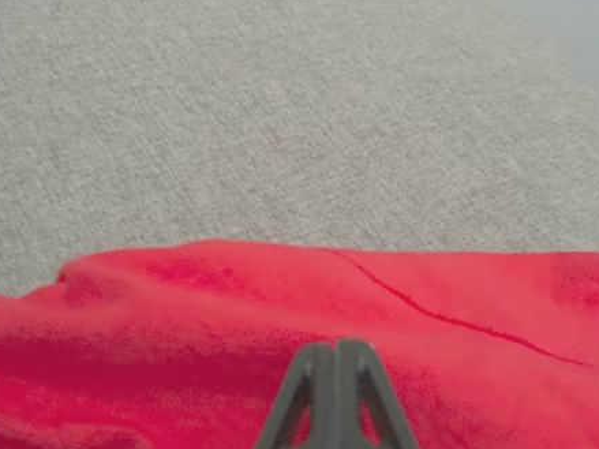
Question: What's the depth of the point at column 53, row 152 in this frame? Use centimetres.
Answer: Approximately 20.5 cm.

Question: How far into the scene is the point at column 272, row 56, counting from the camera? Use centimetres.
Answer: It's roughly 26.5 cm from the lens.

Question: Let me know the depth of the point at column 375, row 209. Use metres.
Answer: Looks like 0.213 m.

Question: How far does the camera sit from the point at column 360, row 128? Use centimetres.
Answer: Looks like 24.3 cm.

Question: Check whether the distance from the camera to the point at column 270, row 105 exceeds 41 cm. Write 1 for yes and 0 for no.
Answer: 0

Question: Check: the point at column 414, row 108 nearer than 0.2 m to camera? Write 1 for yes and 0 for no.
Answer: 0

